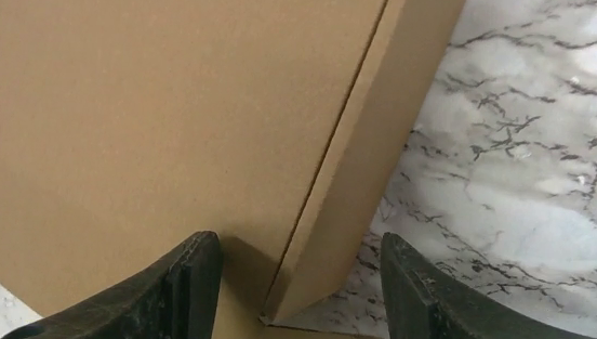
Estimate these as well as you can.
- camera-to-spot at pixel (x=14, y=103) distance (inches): 7.9
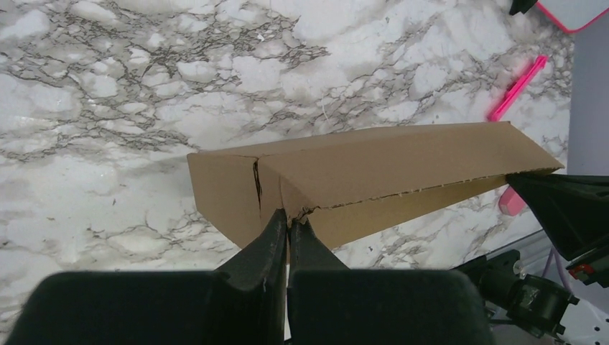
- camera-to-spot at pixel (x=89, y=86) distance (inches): 11.8
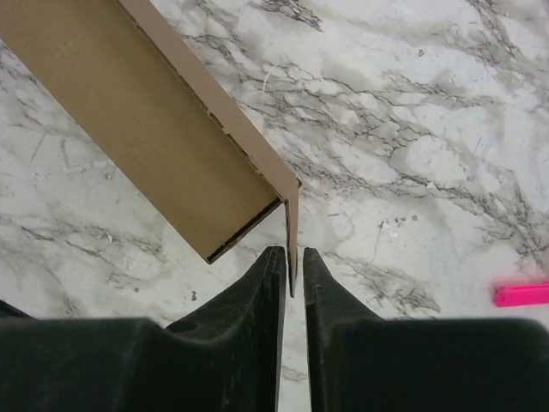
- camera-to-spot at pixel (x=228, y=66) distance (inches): 14.1
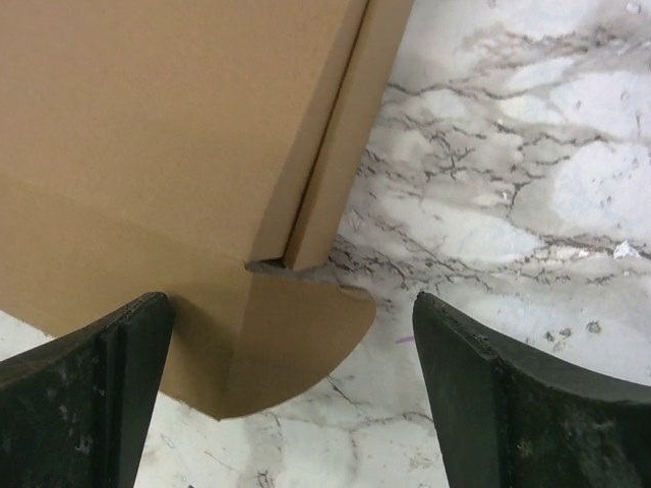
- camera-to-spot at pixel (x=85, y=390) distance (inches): 3.5
